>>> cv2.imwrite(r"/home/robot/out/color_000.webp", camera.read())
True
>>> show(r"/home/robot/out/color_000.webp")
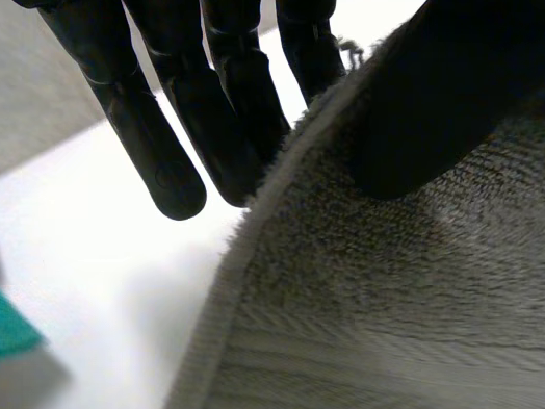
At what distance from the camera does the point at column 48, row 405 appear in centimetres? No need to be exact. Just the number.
17
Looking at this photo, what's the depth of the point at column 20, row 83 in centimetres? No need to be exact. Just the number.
52
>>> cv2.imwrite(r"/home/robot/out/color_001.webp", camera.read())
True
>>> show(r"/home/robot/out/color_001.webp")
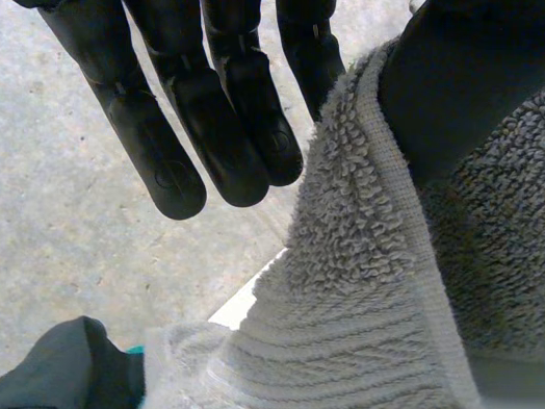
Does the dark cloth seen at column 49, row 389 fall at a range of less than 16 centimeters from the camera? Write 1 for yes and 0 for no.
0
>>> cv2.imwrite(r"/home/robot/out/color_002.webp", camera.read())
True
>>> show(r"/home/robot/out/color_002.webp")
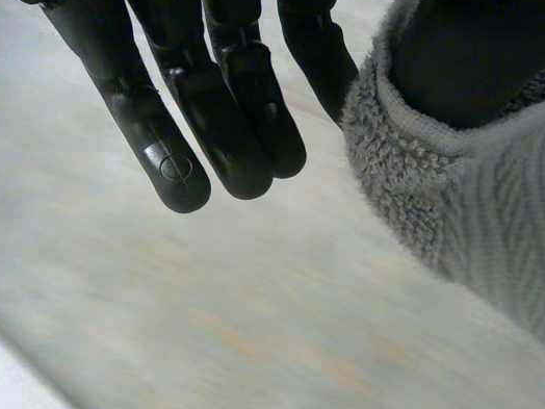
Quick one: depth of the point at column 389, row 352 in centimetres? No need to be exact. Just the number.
50
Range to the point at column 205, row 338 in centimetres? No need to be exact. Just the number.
59
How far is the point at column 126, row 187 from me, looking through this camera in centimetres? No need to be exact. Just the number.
69
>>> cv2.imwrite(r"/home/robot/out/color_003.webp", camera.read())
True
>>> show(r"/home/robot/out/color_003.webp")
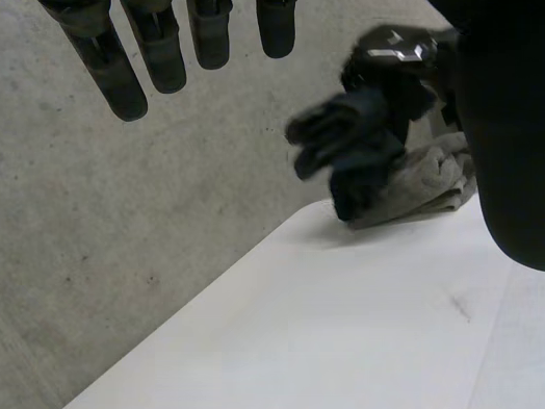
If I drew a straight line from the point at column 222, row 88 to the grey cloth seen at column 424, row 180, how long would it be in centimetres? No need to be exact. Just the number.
51
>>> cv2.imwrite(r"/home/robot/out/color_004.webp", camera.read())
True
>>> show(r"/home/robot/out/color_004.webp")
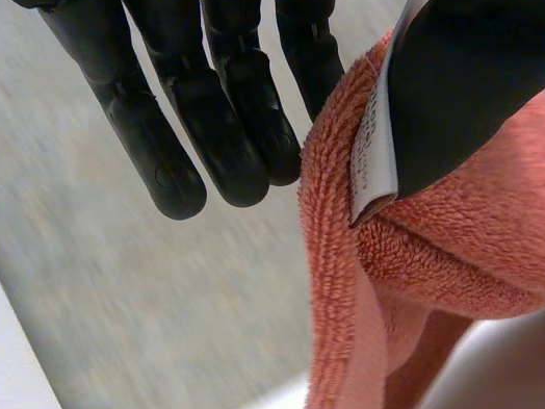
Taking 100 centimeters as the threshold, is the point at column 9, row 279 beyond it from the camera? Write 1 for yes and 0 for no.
0
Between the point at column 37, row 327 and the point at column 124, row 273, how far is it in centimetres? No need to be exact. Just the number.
14
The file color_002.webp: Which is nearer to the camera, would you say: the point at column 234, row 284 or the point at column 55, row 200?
point at column 234, row 284
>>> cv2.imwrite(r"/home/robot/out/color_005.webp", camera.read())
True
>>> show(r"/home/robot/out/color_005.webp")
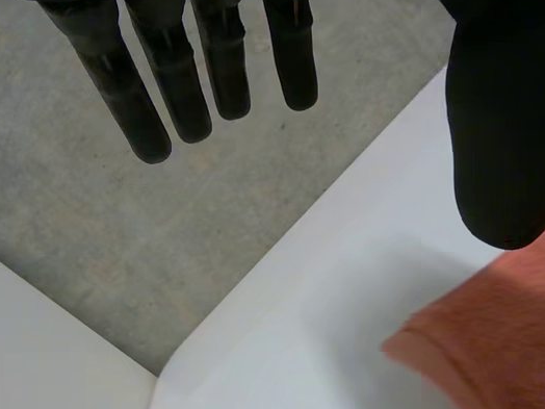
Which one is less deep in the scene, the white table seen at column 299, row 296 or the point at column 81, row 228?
white table seen at column 299, row 296
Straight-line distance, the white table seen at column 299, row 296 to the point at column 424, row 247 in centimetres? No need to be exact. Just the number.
14
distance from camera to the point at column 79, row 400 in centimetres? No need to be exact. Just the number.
42
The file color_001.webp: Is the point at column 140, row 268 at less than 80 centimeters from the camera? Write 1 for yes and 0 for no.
1
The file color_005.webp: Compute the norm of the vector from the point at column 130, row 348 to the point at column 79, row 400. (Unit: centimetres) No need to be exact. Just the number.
14
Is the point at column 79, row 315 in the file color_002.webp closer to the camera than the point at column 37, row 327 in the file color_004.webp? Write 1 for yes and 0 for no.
0
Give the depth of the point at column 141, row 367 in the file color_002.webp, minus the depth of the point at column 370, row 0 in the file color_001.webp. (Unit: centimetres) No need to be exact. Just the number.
-10
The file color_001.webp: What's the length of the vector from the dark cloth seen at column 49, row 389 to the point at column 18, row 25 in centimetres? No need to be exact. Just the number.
51
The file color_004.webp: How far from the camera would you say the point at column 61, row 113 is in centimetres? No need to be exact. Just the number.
60
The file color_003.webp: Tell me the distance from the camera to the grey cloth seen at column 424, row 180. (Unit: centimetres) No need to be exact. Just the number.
57
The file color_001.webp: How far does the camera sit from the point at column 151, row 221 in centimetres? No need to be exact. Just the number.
61
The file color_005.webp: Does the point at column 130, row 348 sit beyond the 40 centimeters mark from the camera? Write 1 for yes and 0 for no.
1
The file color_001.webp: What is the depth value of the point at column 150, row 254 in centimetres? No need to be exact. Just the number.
61
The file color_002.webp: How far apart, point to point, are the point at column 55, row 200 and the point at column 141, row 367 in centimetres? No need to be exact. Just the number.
34
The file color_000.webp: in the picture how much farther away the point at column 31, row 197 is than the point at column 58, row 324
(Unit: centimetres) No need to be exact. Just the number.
19
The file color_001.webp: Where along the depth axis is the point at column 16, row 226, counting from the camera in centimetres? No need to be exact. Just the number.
55
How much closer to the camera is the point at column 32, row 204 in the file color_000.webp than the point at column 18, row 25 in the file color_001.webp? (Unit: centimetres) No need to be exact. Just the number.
18
